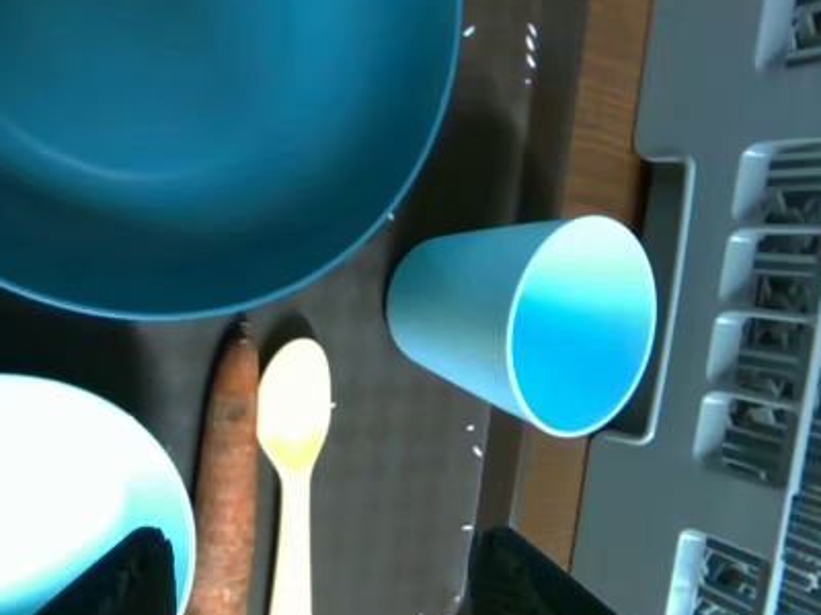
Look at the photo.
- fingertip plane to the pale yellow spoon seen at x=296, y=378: 15 centimetres
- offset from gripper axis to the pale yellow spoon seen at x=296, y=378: left: 1 centimetre, down: 6 centimetres
